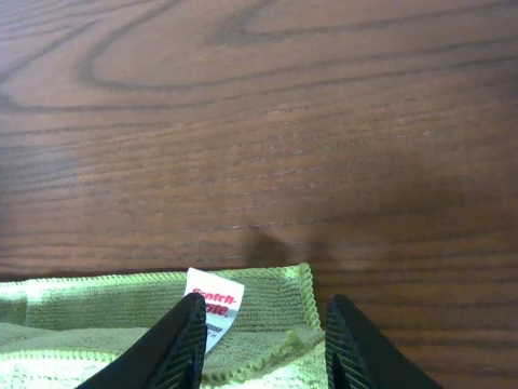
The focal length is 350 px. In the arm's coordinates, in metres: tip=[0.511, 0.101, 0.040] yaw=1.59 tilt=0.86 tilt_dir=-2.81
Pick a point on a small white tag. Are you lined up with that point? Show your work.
Small white tag: pixel (220, 291)
Spot straight below the gripper: (298, 324)
Error right in the image ~ -0.031 m
Error up in the image ~ 0.013 m
Image right, in the arm's axes = (cos(yaw), sin(yaw)) = (cos(1.59), sin(1.59)) = (-0.019, 1.000)
Image up, in the arm's axes = (-sin(yaw), cos(yaw)) = (-1.000, -0.019)
Move = error right * image right + error up * image up = -0.031 * (-0.019, 1.000) + 0.013 * (-1.000, -0.019) = (-0.012, -0.031) m
Goal = tip + move = (0.511, 0.101) + (-0.012, -0.031) = (0.499, 0.070) m
Distance to move = sqrt((-0.012)**2 + (-0.031)**2) = 0.033 m
Lined up (within 0.02 m)? 0.033 >= 0.02, so no
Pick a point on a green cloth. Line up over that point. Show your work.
Green cloth: pixel (28, 334)
Spot straight below the gripper: (298, 324)
Error right in the image ~ -0.117 m
Error up in the image ~ -0.004 m
Image right, in the arm's axes = (cos(yaw), sin(yaw)) = (cos(1.59), sin(1.59)) = (-0.019, 1.000)
Image up, in the arm's axes = (-sin(yaw), cos(yaw)) = (-1.000, -0.019)
Move = error right * image right + error up * image up = -0.117 * (-0.019, 1.000) + (-0.004) * (-1.000, -0.019) = (0.006, -0.117) m
Goal = tip + move = (0.511, 0.101) + (0.006, -0.117) = (0.517, -0.016) m
Distance to move = sqrt(0.006**2 + (-0.117)**2) = 0.117 m
Lined up already (within 0.02 m)? 0.117 >= 0.02, so no
